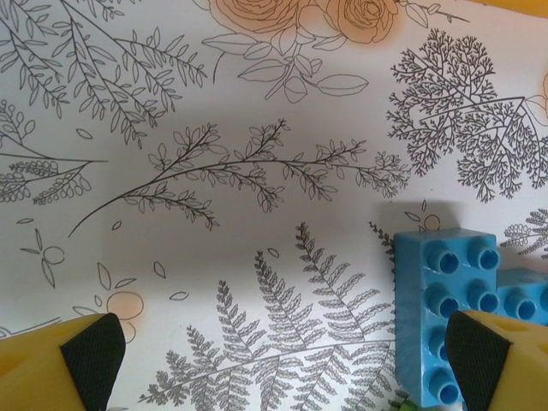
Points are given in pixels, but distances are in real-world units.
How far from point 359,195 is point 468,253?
45 millimetres

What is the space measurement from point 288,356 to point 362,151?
87mm

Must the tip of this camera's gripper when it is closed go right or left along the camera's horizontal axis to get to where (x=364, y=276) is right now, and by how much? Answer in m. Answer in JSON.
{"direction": "right", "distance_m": 0.034}

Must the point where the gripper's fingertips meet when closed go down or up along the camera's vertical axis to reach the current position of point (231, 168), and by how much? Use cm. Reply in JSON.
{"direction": "up", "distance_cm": 4.8}

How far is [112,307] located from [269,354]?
6.2cm

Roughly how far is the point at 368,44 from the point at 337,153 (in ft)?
0.147

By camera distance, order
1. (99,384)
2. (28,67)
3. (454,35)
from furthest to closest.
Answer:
1. (454,35)
2. (28,67)
3. (99,384)

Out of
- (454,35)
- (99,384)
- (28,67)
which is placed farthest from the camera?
(454,35)

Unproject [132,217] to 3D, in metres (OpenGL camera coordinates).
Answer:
(-0.052, -0.004, -0.120)

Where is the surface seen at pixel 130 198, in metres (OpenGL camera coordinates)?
(-0.053, 0.003, -0.120)

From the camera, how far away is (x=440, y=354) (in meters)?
0.120

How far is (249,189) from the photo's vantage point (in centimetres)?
12.7

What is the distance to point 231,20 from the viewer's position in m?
0.121

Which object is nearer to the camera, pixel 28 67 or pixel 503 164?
pixel 28 67

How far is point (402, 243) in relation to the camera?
13.1cm

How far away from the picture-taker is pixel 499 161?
0.468ft

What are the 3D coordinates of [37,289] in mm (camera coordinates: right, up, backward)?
(-85, -30, -117)

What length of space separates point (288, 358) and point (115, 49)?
0.133 metres

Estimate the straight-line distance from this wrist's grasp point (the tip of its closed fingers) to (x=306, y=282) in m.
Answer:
0.040

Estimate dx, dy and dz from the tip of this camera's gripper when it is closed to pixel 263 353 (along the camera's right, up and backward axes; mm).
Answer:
(-7, -24, -38)

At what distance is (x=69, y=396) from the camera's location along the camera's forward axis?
73 millimetres

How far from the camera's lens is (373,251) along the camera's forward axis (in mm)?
136

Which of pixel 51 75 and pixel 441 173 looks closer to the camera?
pixel 51 75

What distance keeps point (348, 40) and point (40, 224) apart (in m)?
0.132

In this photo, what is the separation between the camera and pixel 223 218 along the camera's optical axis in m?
0.126

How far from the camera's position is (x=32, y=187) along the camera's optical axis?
114 mm

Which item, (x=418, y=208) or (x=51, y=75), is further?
(x=418, y=208)
